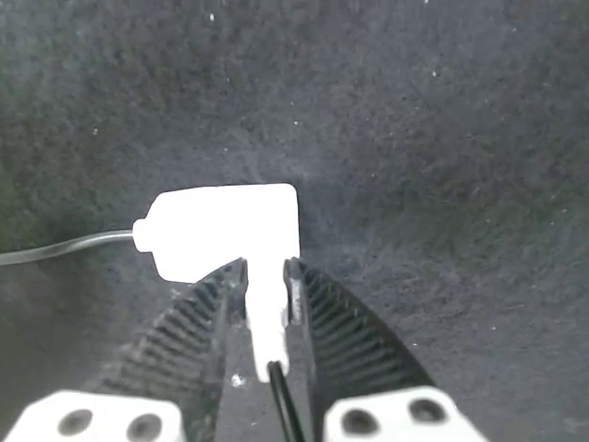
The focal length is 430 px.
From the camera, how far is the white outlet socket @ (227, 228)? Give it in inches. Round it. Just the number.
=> 5
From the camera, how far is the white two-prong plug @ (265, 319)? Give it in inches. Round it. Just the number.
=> 5
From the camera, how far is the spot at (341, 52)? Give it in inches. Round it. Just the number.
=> 5
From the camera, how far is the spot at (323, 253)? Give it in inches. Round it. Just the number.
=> 6
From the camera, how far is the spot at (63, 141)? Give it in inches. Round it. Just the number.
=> 5
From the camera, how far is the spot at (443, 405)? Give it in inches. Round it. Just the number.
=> 3
